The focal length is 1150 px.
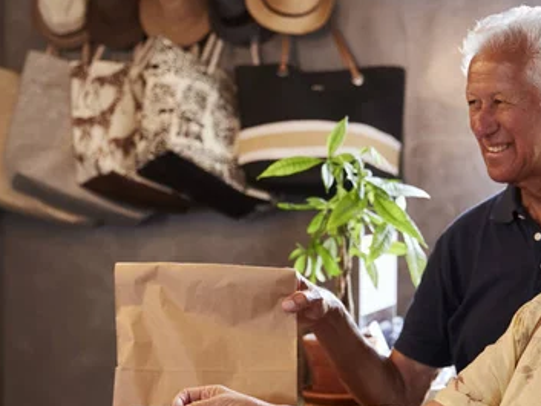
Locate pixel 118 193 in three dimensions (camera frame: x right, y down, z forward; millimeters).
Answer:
(-521, -32, 3923)

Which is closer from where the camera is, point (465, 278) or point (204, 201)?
point (465, 278)

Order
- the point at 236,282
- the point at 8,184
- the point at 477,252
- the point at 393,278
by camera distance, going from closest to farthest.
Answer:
the point at 236,282 < the point at 477,252 < the point at 393,278 < the point at 8,184

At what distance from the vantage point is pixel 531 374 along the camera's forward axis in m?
1.80

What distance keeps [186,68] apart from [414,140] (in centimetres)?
79

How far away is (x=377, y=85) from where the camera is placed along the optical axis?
12.5 feet

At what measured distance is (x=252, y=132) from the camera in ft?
12.5

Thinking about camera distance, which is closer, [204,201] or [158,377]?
[158,377]

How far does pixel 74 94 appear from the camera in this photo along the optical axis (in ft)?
12.8

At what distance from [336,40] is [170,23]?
565 millimetres

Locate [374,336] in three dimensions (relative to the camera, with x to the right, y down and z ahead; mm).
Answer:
(245, 313, 2700)

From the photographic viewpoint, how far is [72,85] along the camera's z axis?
391 cm

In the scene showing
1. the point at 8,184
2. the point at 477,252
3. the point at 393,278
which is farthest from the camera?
the point at 8,184

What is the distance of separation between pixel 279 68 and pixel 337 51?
0.21 metres

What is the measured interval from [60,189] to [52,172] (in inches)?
2.5

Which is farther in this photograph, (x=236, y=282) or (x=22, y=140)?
(x=22, y=140)

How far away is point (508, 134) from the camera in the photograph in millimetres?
2257

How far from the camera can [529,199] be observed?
2340mm

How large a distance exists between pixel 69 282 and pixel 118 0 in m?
1.07

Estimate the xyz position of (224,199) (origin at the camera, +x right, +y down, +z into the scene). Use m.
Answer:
(-0.15, -0.01, 3.85)

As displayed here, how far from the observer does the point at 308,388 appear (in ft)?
9.27

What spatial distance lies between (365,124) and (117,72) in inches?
33.6

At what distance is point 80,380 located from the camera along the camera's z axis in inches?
168
